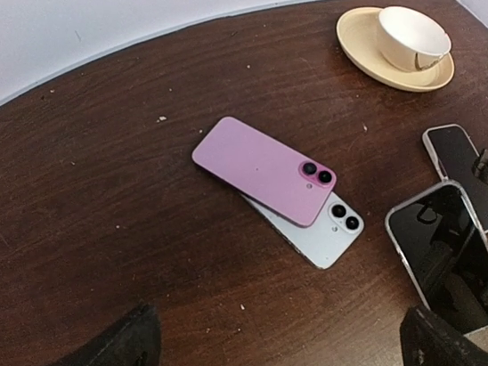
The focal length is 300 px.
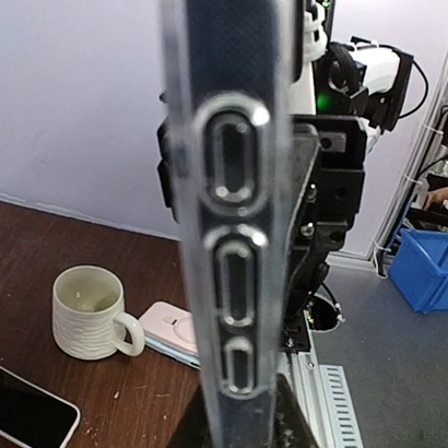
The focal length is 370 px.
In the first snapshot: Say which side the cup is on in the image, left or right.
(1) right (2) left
(1) right
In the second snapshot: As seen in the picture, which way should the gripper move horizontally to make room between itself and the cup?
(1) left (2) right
(2) right
